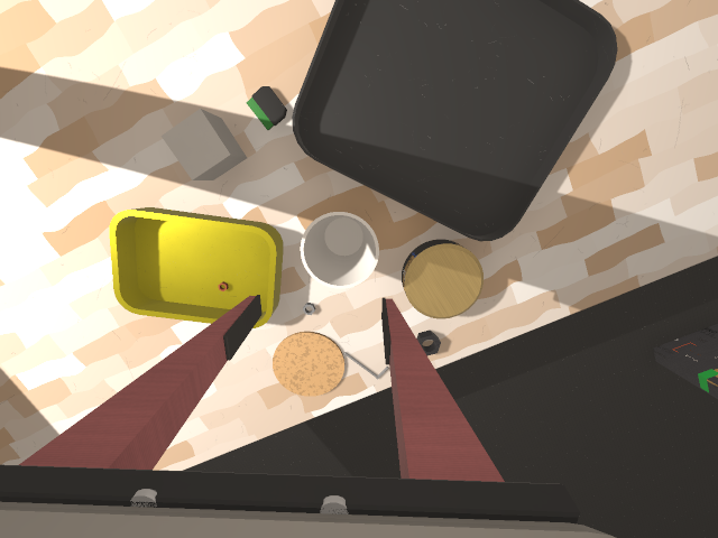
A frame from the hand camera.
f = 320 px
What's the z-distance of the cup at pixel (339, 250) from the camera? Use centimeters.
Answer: Roughly 35.7 cm.
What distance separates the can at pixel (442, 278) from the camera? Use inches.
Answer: Roughly 13.1 in from the viewpoint.
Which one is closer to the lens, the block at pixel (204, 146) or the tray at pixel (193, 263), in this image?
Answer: It's the block.
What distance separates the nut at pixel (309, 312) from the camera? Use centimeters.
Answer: Roughly 37.8 cm.
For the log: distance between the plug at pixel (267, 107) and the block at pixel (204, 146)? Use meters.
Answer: I get 0.074 m.
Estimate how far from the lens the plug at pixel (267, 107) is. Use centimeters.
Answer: 31.4 cm from the camera.
